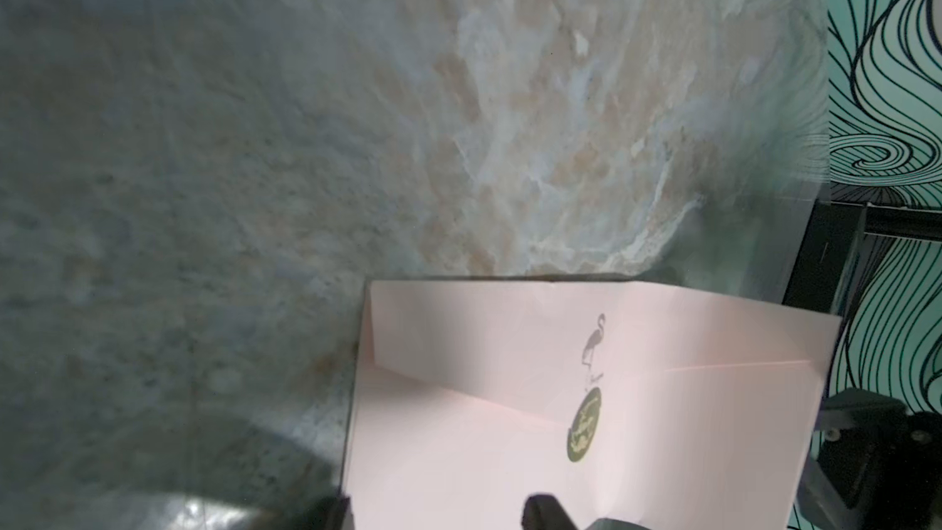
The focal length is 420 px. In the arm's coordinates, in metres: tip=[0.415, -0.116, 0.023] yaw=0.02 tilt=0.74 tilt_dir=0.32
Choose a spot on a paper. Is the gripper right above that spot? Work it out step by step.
Paper: pixel (481, 411)
Where the gripper would land: (391, 469)
Offset right in the picture ~ 0.033 m
Offset up in the picture ~ 0.001 m
Picture right, in the arm's axes = (cos(yaw), sin(yaw)) = (cos(0.02), sin(0.02)) = (1.000, 0.020)
Picture up, in the arm's axes = (-sin(yaw), cos(yaw)) = (-0.020, 1.000)
Move = offset right * picture right + offset up * picture up = 0.033 * (1.000, 0.020) + 0.001 * (-0.020, 1.000) = (0.033, 0.002) m
Target = tip + move = (0.415, -0.116) + (0.033, 0.002) = (0.448, -0.114) m
Distance to move = sqrt(0.033**2 + 0.002**2) = 0.033 m
Lined up (within 0.02 m)? 0.033 >= 0.02, so no
